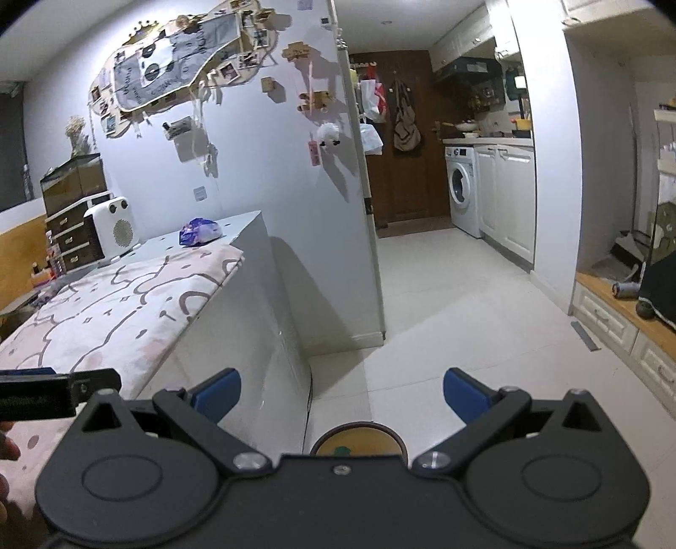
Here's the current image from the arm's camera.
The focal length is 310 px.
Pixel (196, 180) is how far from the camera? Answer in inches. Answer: 45.5 inches
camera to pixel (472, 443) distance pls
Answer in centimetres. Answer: 6.1 centimetres
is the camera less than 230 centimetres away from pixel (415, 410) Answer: yes
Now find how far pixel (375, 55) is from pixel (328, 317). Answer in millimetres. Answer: 2872 millimetres
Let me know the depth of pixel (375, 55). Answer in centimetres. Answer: 259.3 centimetres
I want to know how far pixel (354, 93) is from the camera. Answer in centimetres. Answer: 107.3 centimetres
